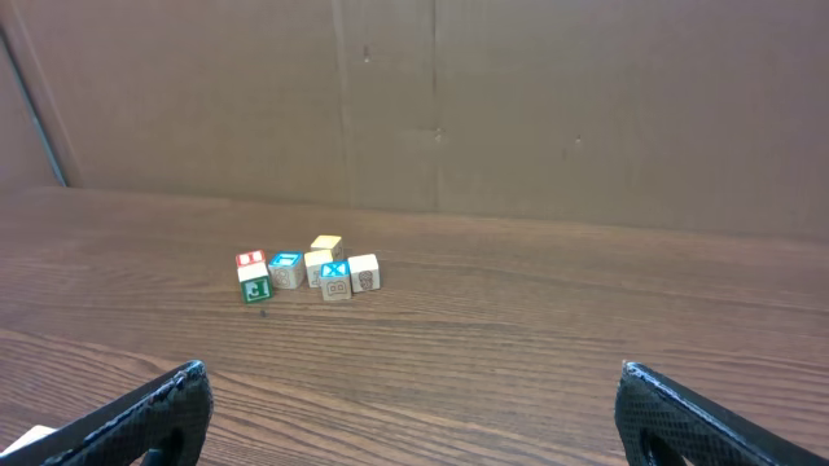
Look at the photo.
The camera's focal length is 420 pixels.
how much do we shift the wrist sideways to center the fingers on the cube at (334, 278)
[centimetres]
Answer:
8.2 centimetres to the left.
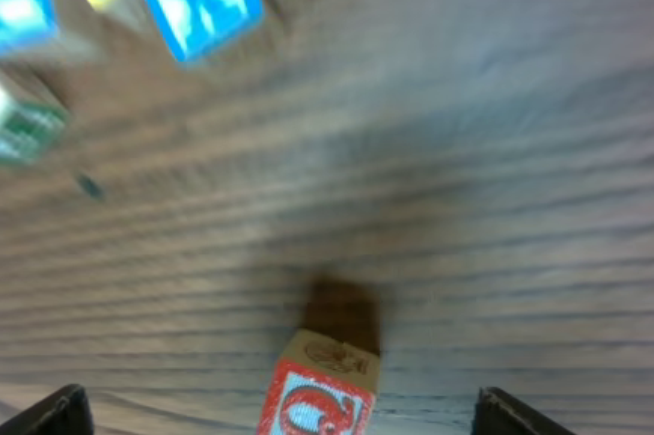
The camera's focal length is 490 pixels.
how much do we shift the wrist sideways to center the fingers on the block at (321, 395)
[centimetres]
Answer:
1.2 centimetres to the right.
